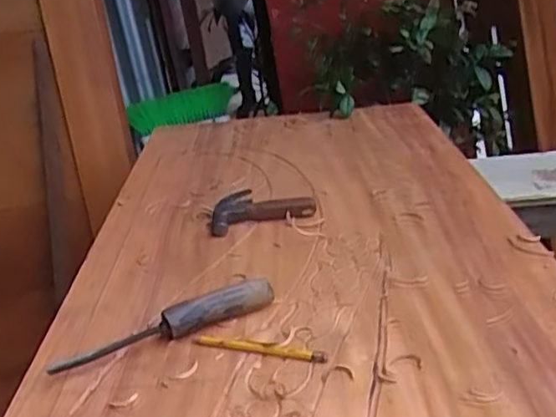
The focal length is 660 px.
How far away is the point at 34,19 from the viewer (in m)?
1.488

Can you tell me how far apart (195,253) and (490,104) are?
98.0cm

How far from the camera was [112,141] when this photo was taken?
1581mm

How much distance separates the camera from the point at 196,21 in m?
2.206

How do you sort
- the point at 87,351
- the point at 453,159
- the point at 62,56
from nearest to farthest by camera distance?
the point at 87,351
the point at 453,159
the point at 62,56

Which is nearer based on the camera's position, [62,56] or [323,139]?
[323,139]

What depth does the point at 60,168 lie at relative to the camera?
1571 mm

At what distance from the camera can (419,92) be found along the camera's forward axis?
1.541m

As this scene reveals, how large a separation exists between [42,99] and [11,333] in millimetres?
549

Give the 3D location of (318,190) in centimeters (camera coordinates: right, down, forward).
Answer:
(6.3, -2.9, 103.3)

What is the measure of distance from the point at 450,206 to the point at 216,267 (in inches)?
14.02

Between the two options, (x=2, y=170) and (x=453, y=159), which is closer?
(x=453, y=159)

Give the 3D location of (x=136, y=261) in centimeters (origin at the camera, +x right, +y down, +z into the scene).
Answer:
(-18.5, 7.0, 87.1)

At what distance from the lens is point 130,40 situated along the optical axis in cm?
179.1

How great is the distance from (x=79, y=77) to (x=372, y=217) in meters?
0.885

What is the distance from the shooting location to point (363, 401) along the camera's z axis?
584 millimetres

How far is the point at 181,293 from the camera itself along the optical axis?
0.783 meters

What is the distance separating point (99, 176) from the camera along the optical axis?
156.4cm

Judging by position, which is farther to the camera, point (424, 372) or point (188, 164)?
point (188, 164)

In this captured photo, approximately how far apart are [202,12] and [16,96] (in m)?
0.806

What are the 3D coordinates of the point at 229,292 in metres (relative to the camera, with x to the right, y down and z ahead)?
(-0.053, 0.092, 0.722)

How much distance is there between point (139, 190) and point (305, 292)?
0.409m

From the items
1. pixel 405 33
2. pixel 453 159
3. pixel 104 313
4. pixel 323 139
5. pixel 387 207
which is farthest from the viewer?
pixel 405 33
